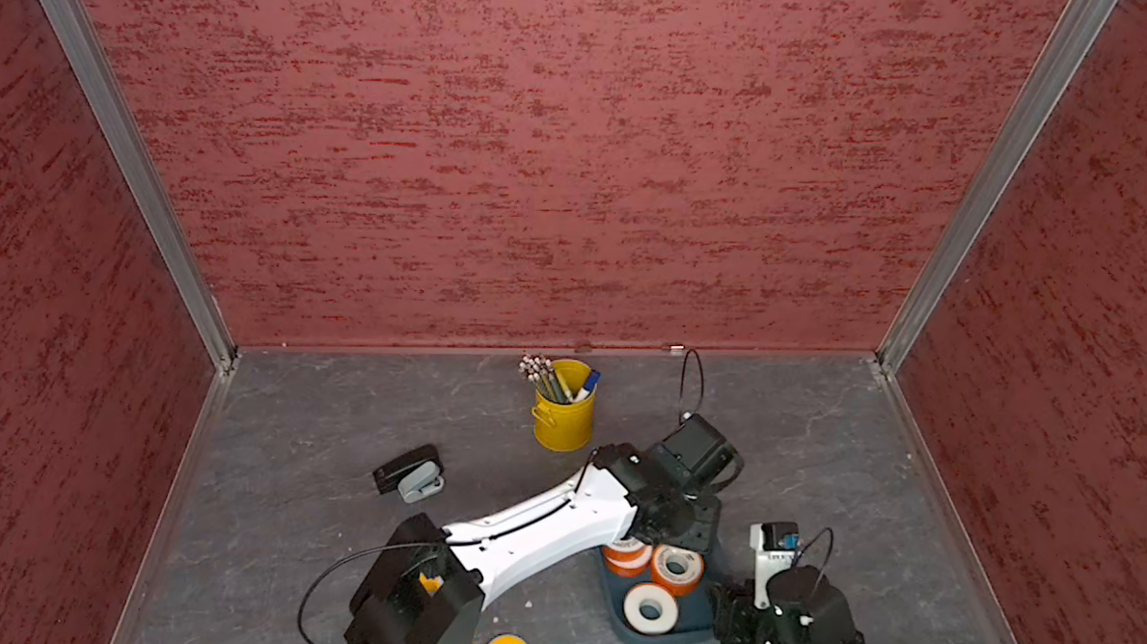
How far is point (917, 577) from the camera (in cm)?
96.8
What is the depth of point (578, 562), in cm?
97.9
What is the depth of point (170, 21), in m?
0.847
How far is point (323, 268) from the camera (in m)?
1.130
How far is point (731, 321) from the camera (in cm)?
122.2
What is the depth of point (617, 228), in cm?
106.6
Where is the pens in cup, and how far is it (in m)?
(538, 368), 0.979 m
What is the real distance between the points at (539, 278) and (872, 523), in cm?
63.1
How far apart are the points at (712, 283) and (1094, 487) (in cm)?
58.0
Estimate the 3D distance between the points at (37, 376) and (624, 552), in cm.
74.0
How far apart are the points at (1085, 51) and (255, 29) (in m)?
1.005
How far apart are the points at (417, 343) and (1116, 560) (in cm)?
103.2
